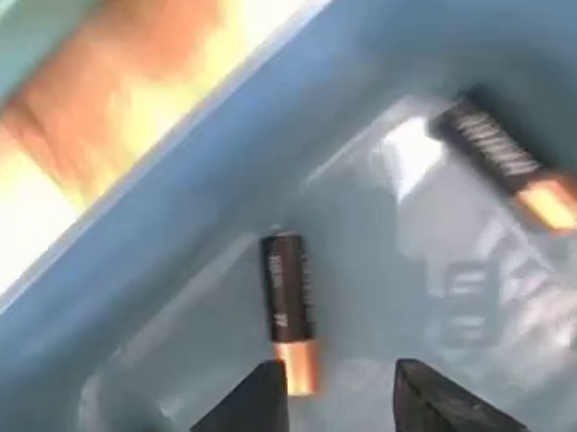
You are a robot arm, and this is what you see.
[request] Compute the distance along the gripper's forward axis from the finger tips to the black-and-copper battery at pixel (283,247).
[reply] ~7.0 cm
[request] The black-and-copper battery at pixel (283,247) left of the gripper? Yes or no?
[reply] Yes
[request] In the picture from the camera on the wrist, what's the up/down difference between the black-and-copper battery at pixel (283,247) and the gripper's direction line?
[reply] 0.7 cm up
